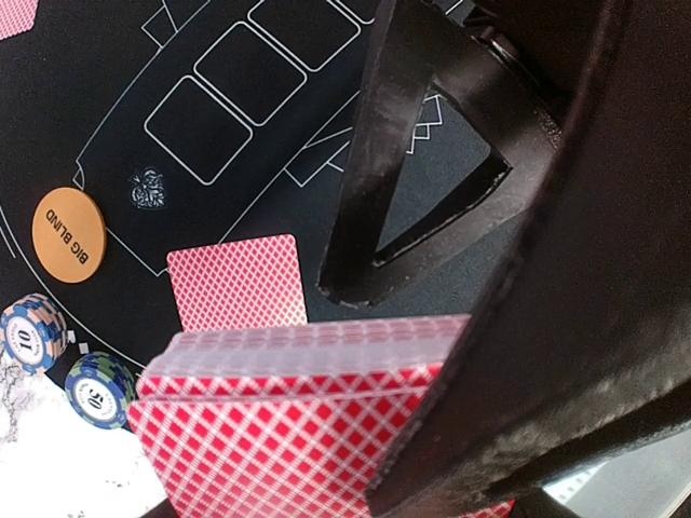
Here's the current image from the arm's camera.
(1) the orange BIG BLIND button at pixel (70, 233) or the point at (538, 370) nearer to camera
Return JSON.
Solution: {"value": "point at (538, 370)"}
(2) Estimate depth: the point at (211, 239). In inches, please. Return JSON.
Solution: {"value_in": 6.3}
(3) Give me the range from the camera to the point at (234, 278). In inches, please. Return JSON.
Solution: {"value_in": 6.5}
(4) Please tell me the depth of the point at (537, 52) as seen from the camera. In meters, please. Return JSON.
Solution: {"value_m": 0.062}
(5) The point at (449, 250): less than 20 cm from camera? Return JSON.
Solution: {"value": true}
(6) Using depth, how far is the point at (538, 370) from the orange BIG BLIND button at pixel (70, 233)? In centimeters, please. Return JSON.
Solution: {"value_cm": 19.8}
